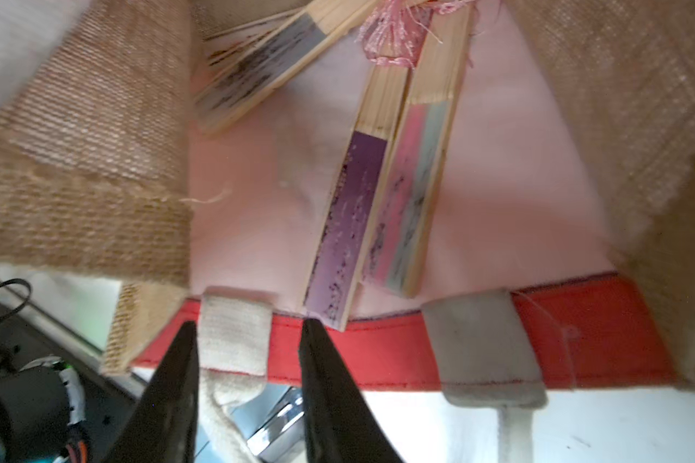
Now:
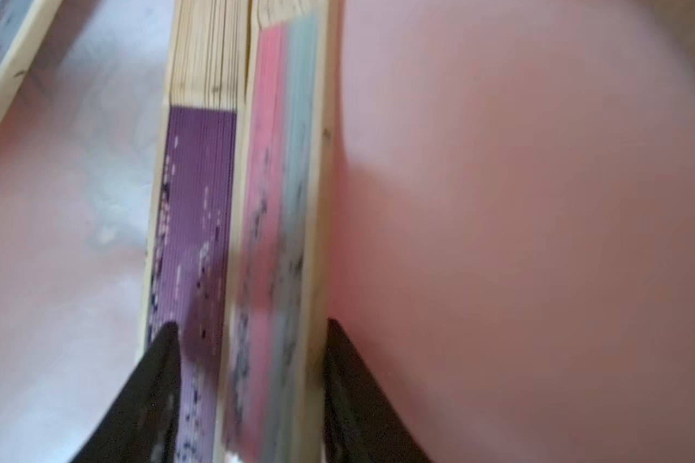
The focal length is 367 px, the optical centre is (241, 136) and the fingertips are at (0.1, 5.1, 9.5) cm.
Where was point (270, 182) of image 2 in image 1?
[407, 169]
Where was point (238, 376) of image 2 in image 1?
[375, 248]
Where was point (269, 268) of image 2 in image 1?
[401, 204]
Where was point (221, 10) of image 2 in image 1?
[388, 92]
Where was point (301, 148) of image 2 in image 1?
[428, 156]
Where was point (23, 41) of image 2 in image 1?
[285, 75]
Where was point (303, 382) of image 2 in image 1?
[418, 244]
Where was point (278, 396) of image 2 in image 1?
[401, 252]
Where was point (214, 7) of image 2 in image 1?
[385, 90]
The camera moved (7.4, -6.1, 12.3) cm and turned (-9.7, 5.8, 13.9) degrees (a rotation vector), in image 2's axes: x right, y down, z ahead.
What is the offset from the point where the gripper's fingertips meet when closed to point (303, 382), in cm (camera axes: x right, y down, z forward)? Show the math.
Same point in image 1: (418, 244)
Lens distortion: small
Corrected for the turn = (418, 244) rotated by (9.7, -5.8, -13.9) degrees = (383, 139)
Parallax in y = 139 − 382 = -243 px
Pixels from centre = 139 − 136 = 3 px
Depth = (focal length × move down − pixels from centre × move ahead) / parallax = (367 × (-6.1) − 3 × 12.3) / (-243) = (-2238.7 − 36.9) / (-243) = -2275.6 / (-243) = 9.4 cm
Right of the camera ≈ 1.6 cm
Down from the camera ≈ 5.9 cm
From the fingertips = (right, down, depth) − fingertips = (1.6, 5.9, 9.4) − (0.1, 5.1, 9.5) = (1.5, 0.8, -0.1) cm
Between the fingers? yes
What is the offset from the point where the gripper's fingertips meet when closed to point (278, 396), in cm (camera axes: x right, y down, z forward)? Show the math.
Same point in image 1: (401, 252)
Lens distortion: small
Corrected for the turn = (401, 252) rotated by (9.7, -5.8, -13.9) degrees = (369, 150)
Parallax in y = 150 − 396 = -246 px
Pixels from centre = 150 − 136 = 14 px
Depth = (focal length × move down − pixels from centre × move ahead) / parallax = (367 × (-6.1) − 14 × 12.3) / (-246) = (-2238.7 − 172.2) / (-246) = -2410.9 / (-246) = 9.8 cm
Right of the camera ≈ 1.0 cm
Down from the camera ≈ 6.5 cm
From the fingertips = (right, down, depth) − fingertips = (1.0, 6.5, 9.8) − (0.1, 5.1, 9.5) = (0.9, 1.4, 0.3) cm
Between the fingers? maybe
